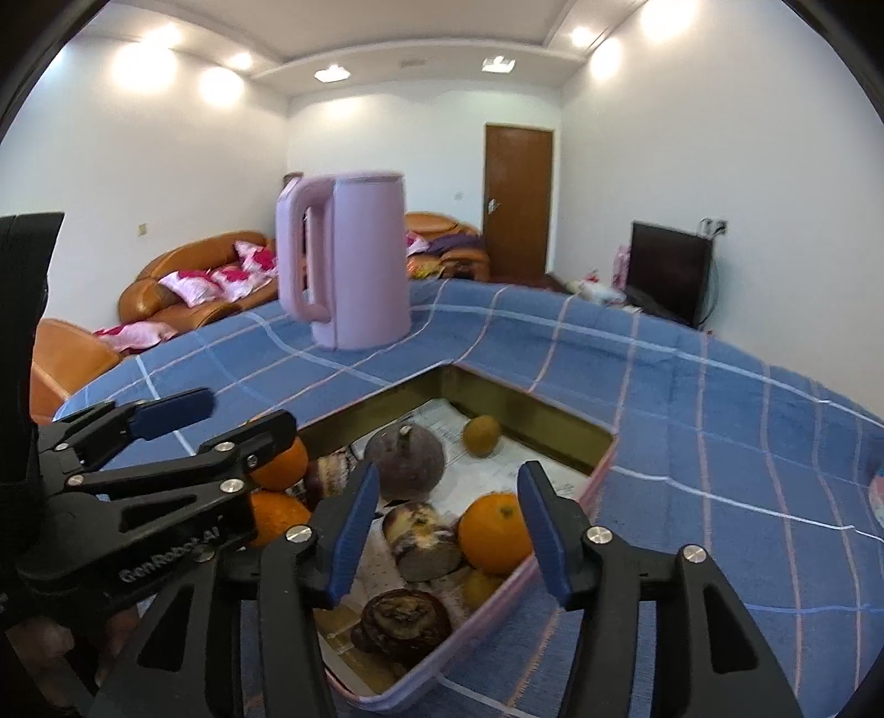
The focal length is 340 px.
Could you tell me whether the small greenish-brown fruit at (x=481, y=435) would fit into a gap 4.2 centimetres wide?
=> yes
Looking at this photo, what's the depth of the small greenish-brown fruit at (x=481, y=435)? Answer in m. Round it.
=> 0.23 metres
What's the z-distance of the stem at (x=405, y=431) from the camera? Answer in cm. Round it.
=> 18 centimetres
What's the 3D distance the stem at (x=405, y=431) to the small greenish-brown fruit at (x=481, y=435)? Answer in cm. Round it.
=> 7 centimetres
